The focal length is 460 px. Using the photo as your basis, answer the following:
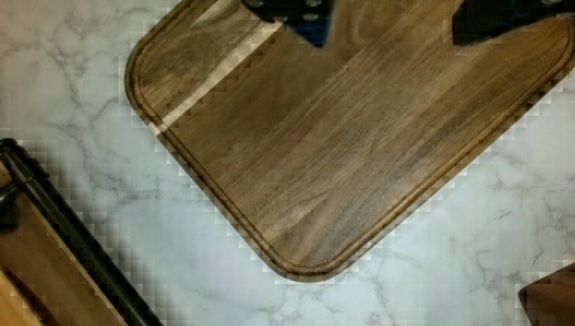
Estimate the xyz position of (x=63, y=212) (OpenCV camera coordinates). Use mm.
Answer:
(-187, 41, 395)

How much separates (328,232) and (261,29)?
212 millimetres

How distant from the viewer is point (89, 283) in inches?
17.87

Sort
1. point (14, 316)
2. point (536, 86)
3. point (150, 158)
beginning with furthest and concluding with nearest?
point (150, 158) > point (536, 86) > point (14, 316)

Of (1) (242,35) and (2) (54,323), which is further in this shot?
(1) (242,35)

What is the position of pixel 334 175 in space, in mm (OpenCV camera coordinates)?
(45, 12, 447)

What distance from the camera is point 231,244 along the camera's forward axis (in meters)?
0.469

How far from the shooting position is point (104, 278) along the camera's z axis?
38.5 cm

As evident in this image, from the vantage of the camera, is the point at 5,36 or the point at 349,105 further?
the point at 5,36

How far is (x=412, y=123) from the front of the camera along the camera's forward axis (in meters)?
0.443

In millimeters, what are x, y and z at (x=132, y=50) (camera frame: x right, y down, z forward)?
(-160, -117, 484)

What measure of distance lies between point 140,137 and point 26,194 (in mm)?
123

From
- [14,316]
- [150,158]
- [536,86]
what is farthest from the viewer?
[150,158]

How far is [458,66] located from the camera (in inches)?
17.37

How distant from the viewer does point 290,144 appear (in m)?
0.455

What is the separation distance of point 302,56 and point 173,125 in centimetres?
14.7

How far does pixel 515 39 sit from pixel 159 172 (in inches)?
14.73

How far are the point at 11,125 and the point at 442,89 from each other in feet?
1.469

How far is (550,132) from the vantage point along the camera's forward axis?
1.436ft

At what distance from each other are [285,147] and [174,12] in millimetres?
183

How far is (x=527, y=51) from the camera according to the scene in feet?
1.427

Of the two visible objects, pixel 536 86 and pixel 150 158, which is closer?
pixel 536 86

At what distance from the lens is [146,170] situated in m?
0.484
